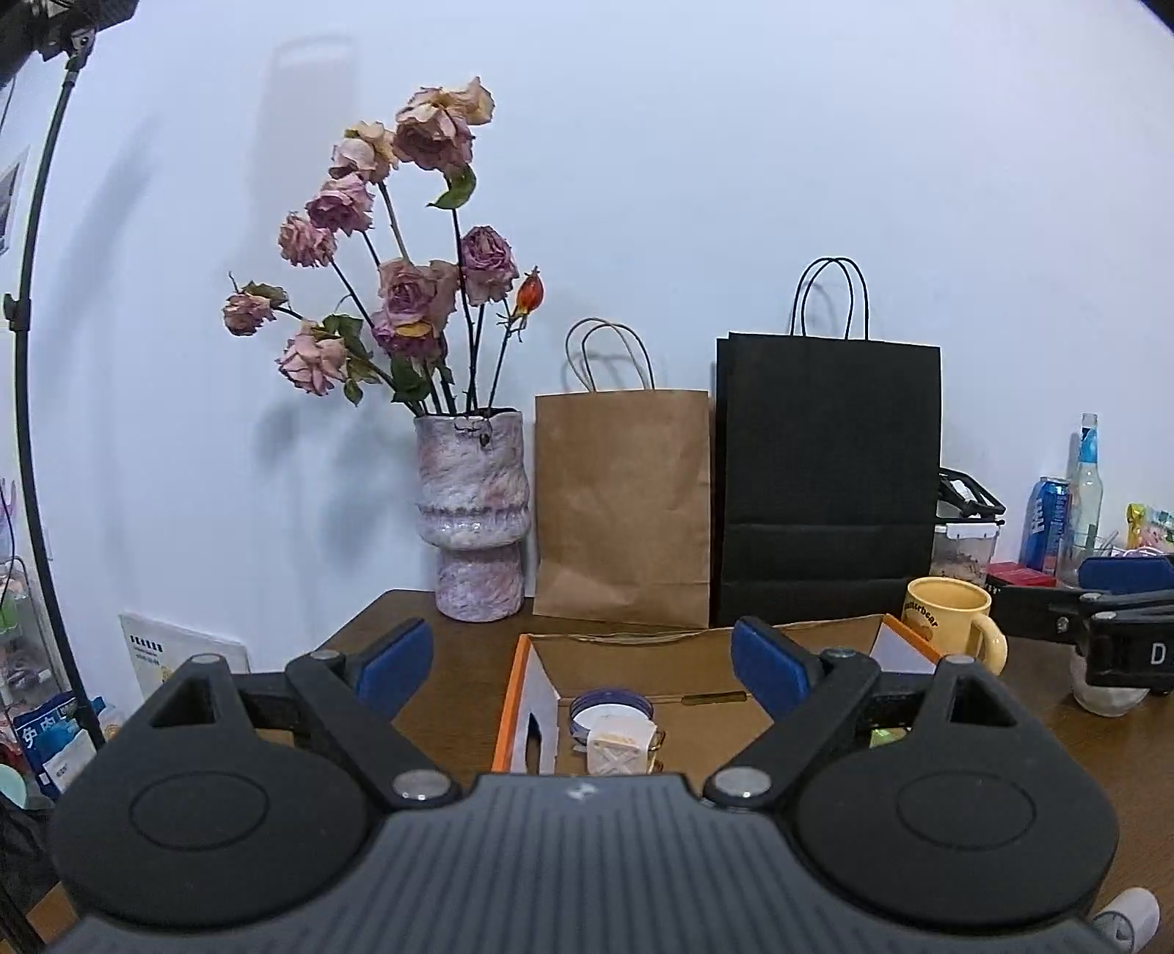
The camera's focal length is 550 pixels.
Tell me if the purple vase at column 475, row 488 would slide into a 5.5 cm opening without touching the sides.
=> no
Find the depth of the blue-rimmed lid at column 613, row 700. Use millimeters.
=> 421
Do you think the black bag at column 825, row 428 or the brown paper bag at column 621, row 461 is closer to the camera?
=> black bag
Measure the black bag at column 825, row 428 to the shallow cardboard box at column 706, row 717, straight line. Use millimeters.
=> 312
